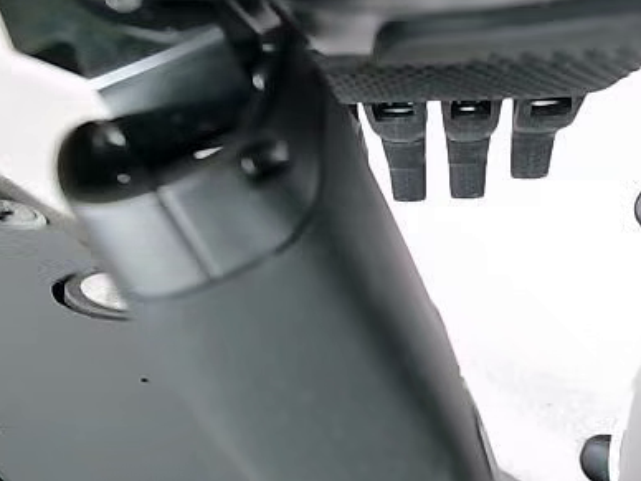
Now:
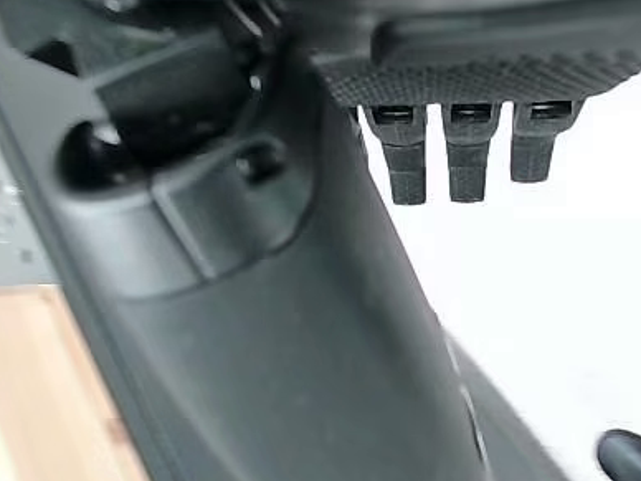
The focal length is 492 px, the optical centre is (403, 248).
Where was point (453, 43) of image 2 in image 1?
on the gripper
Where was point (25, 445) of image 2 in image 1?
out of view
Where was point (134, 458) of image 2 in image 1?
out of view
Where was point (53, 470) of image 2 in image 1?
out of view
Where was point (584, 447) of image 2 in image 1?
[565, 474]
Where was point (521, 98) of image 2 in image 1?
on the gripper
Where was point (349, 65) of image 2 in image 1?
on the gripper
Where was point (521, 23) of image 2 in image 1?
on the gripper
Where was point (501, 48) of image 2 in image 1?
on the gripper
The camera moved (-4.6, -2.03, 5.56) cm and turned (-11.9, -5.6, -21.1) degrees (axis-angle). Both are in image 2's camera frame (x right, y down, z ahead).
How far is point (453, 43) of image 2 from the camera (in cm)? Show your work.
Same point in image 1: it moves with the camera, so can't triangulate
Depth by eye ≈ 6.3 cm
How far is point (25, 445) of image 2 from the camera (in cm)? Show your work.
Same point in image 1: out of view, so can't triangulate
Depth by eye ≈ 31.9 cm
